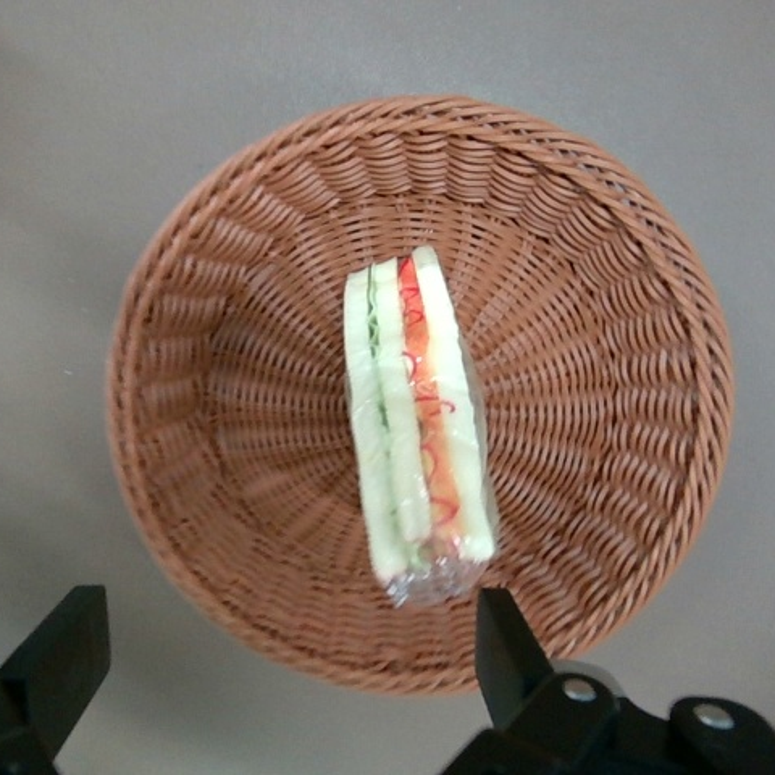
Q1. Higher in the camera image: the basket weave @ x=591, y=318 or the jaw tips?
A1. the basket weave @ x=591, y=318

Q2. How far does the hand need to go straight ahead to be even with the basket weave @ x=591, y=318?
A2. 16.6 cm

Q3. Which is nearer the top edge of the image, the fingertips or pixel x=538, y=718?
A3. the fingertips

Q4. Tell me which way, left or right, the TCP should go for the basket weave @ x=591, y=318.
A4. right

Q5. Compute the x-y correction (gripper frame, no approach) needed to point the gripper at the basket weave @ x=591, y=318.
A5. right by 13.9 cm and up by 6.5 cm

